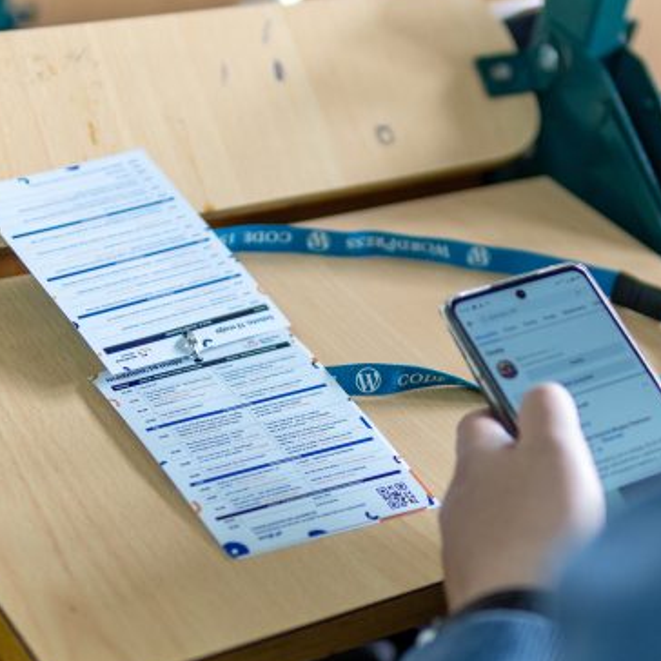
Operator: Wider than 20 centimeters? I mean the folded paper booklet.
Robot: no
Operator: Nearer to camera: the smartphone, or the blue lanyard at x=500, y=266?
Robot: the smartphone
